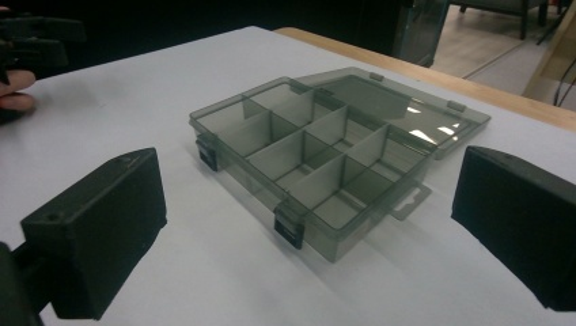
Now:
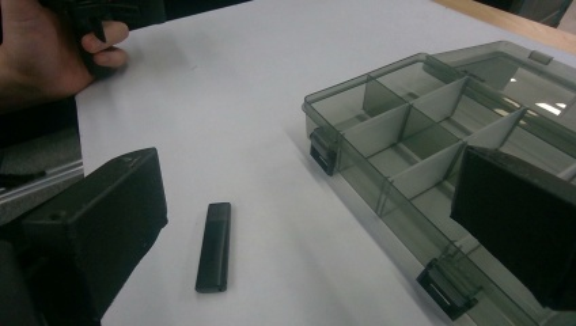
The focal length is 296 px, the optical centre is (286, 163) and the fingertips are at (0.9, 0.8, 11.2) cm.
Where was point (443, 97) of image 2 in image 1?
[300, 106]
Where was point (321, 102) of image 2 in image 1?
[205, 117]
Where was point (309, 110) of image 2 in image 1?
[194, 124]
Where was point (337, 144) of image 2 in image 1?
[214, 144]
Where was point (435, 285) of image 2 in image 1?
[281, 226]
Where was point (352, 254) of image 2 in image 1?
[230, 222]
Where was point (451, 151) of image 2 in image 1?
[296, 137]
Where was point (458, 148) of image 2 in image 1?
[301, 135]
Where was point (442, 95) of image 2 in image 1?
[298, 104]
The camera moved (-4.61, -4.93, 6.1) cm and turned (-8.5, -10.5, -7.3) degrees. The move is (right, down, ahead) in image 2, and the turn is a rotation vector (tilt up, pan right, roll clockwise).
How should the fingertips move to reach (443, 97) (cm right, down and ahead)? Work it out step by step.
Match in image 1: (300, 106)
Lens distortion: small
Corrected for the turn = (300, 106) rotated by (8.5, 10.5, 7.3) degrees = (368, 62)
Parallax in x = 368 - 443 = -75 px
Pixels from centre = 368 - 286 = 82 px
Depth = (focal length * move right - pixels from centre * move ahead) / parallax = (296 * (-4.61) - 82 * 6.1) / (-75) = (-1364.56 - 500.2) / (-75) = -1864.76 / (-75) = 24.9 cm
Right of the camera: about 13.4 cm
Down from the camera: about -5.6 cm
Offset = (right, down, depth) - fingertips = (13.4, -5.6, 24.9) - (0.9, 0.8, 11.2) = (12.5, -6.4, 13.7) cm
Would the fingertips close on that exact spot? no
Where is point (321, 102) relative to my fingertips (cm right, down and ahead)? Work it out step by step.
Match in image 1: (205, 117)
Lens distortion: small
Corrected for the turn = (205, 117) rotated by (8.5, 10.5, 7.3) degrees = (268, 66)
Parallax in x = 268 - 321 = -53 px
Pixels from centre = 268 - 286 = -18 px
Depth = (focal length * move right - pixels from centre * move ahead) / parallax = (296 * (-4.61) - (-18) * 6.1) / (-53) = (-1364.56 - (-109.8)) / (-53) = -1254.76 / (-53) = 23.7 cm
Right of the camera = (x - centre x) * depth / focal length = (321 - 286) * 23.7 / 296 = 2.8 cm
Down from the camera = (y - centre y) * depth / focal length = (102 - 163) * 23.7 / 296 = -4.9 cm
Offset = (right, down, depth) - fingertips = (2.8, -4.9, 23.7) - (0.9, 0.8, 11.2) = (1.9, -5.7, 12.5) cm
Would the fingertips close on that exact spot? no
